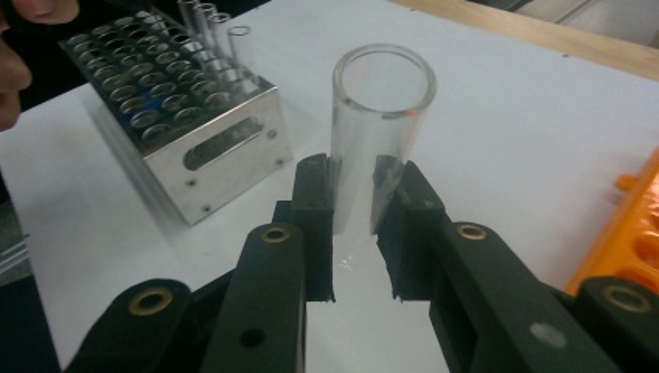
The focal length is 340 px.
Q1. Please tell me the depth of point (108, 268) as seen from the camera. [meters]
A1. 0.247 m

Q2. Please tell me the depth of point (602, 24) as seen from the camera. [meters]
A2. 1.653 m

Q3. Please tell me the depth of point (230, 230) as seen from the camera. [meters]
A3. 0.255 m

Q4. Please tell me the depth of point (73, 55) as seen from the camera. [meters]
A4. 0.315 m

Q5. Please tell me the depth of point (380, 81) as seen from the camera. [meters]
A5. 0.075 m

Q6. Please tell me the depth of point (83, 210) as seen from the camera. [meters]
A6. 0.286 m

